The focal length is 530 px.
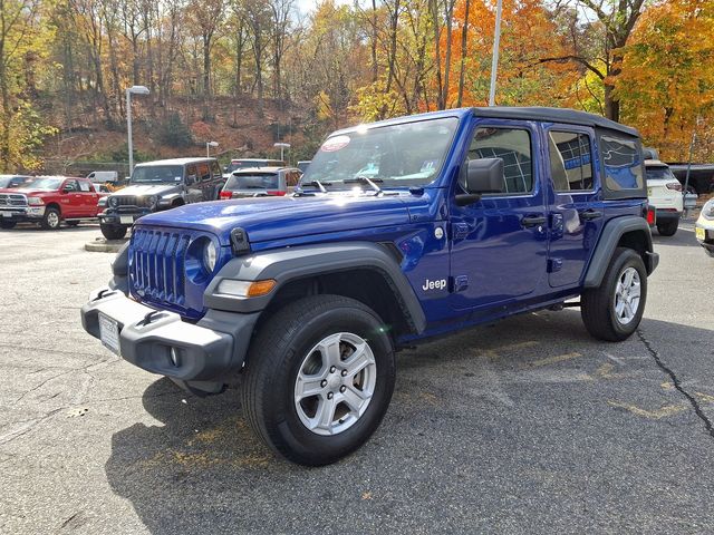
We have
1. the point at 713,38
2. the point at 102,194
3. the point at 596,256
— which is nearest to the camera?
the point at 596,256

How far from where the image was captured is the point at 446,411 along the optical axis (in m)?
3.37

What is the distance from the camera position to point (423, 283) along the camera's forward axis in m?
3.14

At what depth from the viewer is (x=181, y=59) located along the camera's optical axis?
51719mm

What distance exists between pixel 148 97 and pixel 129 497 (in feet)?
182

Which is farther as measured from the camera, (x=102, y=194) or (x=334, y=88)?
(x=334, y=88)

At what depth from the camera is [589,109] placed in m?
22.6

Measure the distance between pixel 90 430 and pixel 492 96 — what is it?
12916 mm

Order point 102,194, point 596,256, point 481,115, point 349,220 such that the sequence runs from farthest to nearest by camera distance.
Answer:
point 102,194
point 596,256
point 481,115
point 349,220

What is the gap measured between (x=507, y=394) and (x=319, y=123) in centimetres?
5086

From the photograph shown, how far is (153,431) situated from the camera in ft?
10.2

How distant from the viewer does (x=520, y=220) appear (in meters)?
3.70

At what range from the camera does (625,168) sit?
15.9 ft

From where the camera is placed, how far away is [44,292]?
6887 millimetres

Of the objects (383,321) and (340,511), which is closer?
(340,511)

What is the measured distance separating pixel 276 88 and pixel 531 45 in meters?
41.9

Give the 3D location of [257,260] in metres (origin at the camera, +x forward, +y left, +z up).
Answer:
(2.50, 0.47, 0.03)

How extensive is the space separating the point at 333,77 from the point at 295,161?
884 cm

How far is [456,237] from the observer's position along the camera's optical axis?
3.30 meters

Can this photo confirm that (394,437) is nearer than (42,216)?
Yes

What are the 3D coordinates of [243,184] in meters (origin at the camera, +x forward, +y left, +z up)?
(12.67, 2.71, 1.99)

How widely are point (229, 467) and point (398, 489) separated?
88cm

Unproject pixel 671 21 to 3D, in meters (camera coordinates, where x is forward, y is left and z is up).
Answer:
(15.07, -8.95, 7.01)
